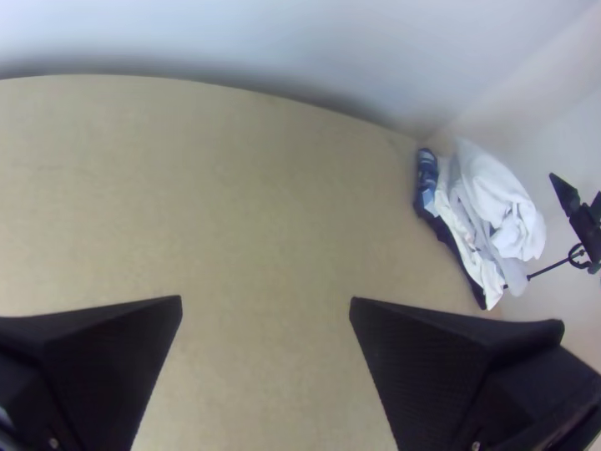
the surface at x=250, y=158 depth (from camera) (millimeters): 329
range to the surface at x=483, y=325 (millimeters): 58
the surface at x=462, y=148 distance to camera (millimeters): 526
the surface at x=329, y=261 camera depth (millimeters): 331
farther object (the surface at x=195, y=138 | the surface at x=232, y=52): surface at x=232, y=52
the surface at x=19, y=235 camera depth (millimeters): 151
range the surface at x=250, y=158 to the surface at x=483, y=325 (millimeters): 308
